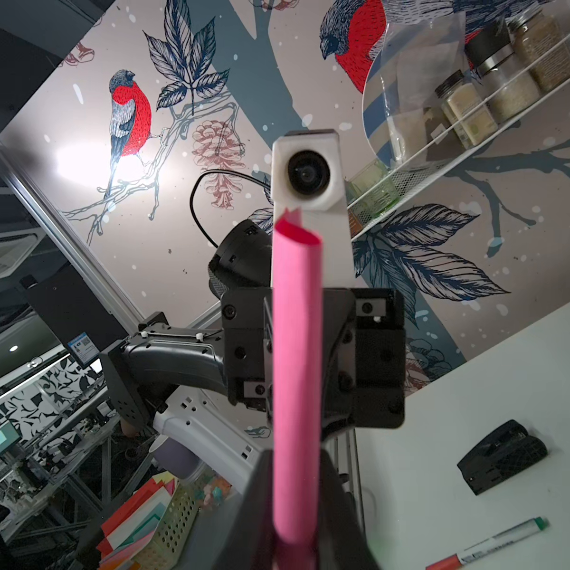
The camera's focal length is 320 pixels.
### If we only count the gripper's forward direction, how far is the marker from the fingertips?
About 0.141m

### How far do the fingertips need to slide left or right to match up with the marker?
Right 0.265m

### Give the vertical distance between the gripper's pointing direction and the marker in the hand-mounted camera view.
Down 0.291m

